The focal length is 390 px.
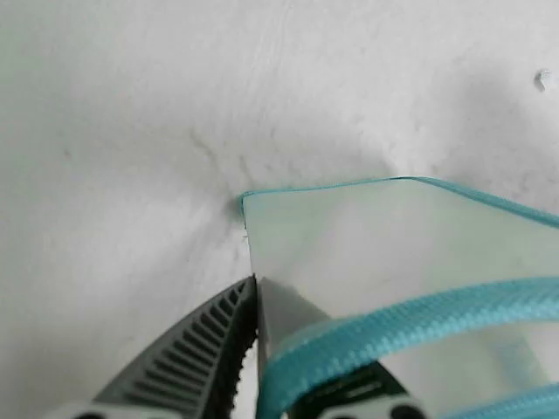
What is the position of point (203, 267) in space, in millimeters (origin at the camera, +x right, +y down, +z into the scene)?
(-52, 38, 272)

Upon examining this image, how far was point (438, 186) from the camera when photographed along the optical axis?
0.251m

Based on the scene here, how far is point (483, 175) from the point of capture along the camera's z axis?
0.276m

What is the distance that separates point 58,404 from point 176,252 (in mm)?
128

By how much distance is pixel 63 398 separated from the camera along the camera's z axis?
0.870 ft

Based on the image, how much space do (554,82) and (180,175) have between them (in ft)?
0.899

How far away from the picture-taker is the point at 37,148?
0.913ft

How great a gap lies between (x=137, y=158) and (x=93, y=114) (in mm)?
44

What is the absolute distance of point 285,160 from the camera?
277 mm

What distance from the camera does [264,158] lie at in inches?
10.93

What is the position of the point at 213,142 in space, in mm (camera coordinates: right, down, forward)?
(-46, -49, 279)

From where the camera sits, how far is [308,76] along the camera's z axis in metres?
0.282

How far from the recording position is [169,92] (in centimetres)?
28.2

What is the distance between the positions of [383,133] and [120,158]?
7.28 inches

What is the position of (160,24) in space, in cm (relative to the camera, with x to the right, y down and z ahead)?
(-8.6, -13.6, 28.6)

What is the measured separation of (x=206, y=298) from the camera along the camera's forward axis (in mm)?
270

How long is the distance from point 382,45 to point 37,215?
0.887 ft

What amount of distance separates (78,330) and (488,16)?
36.3cm
